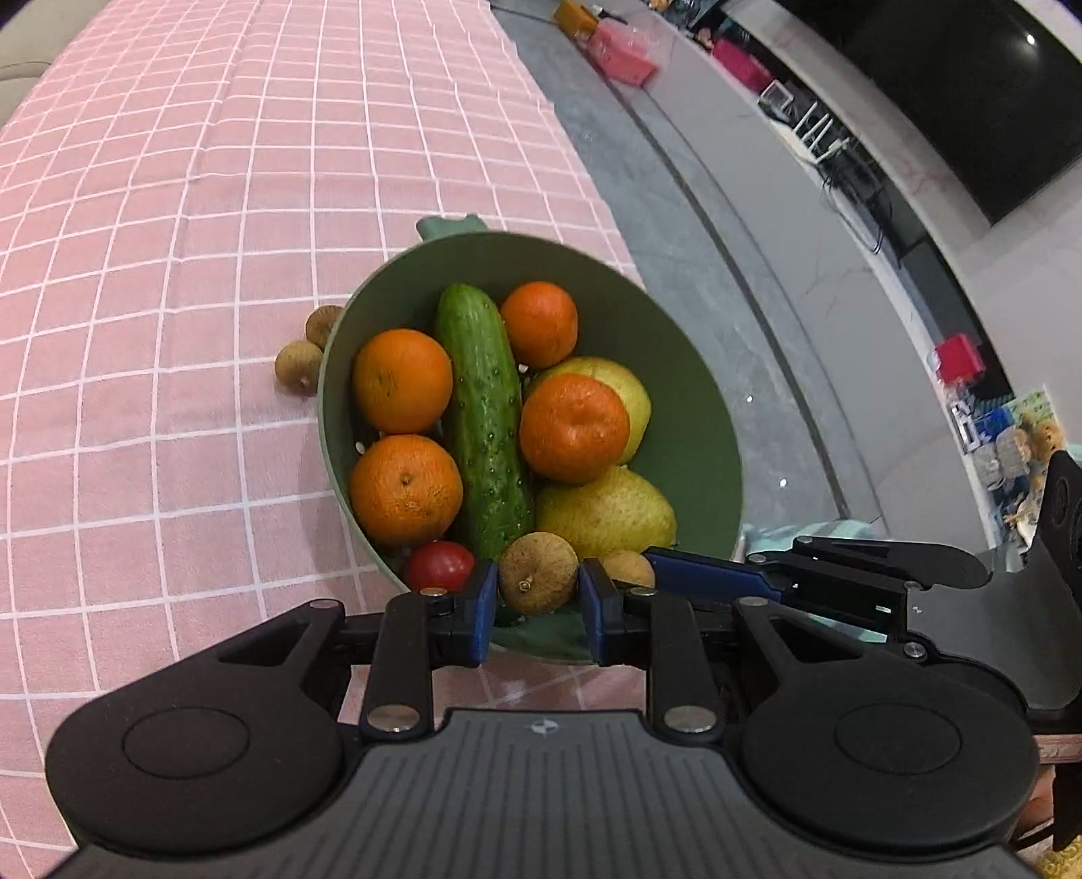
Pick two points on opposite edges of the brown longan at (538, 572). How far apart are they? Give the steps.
Real size: about 2.5 cm
Edges: (538, 532), (538, 614)
Apparent size = 614 - 532 = 82 px
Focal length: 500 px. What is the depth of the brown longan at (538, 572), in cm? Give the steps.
Distance from the camera = focal length * real size / apparent size = 500 * 2.5 / 82 = 15.2 cm
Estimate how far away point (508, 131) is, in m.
0.402
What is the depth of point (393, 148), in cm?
33.0
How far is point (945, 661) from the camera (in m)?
0.100
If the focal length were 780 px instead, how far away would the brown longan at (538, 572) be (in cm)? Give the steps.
Distance from the camera = focal length * real size / apparent size = 780 * 2.5 / 82 = 23.8 cm
